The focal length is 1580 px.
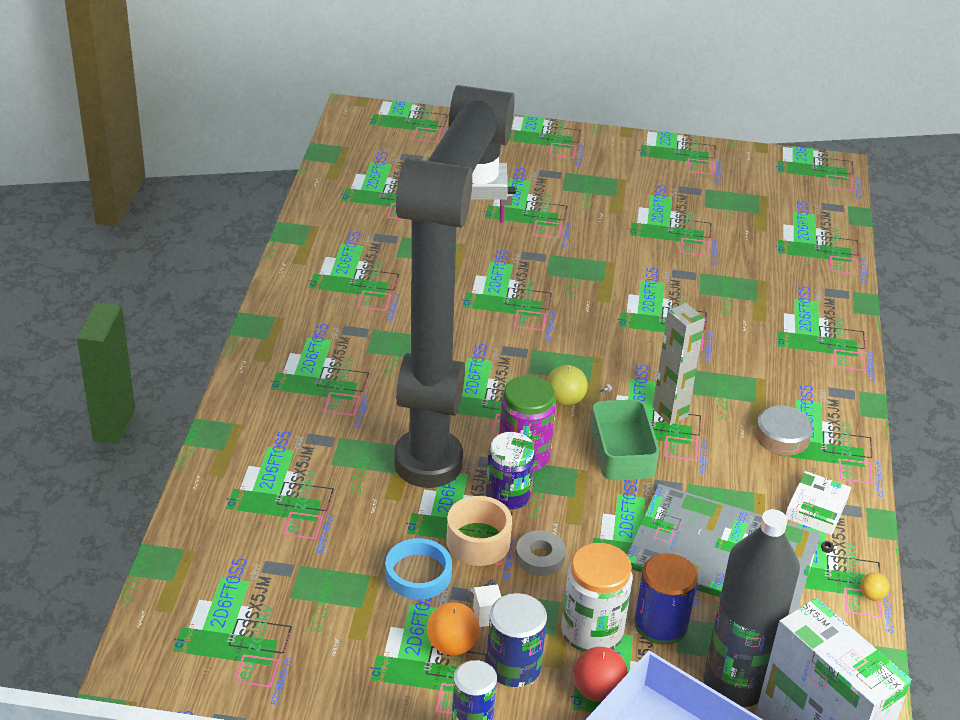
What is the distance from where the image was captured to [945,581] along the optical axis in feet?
11.054

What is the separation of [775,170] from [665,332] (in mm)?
782

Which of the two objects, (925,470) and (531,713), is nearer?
(531,713)

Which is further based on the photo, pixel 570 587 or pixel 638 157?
pixel 638 157

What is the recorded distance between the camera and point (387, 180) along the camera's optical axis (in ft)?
9.760

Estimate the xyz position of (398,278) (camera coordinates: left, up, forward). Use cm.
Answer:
(14.2, 14.2, 274.6)

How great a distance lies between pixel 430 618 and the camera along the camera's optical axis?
2.105 meters

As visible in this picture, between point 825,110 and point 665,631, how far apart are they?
2.831 meters

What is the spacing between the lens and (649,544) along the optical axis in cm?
227.4

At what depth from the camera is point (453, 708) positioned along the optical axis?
1.957 metres

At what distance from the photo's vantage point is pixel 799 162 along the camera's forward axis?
3.086 meters

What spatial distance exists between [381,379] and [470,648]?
58.1cm

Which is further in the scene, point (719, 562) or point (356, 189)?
point (356, 189)

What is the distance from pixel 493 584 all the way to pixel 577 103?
249.9 cm

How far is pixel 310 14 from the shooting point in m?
4.149

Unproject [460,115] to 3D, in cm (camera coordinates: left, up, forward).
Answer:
(2.8, 35.0, 226.3)

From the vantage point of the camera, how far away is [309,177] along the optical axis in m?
2.971
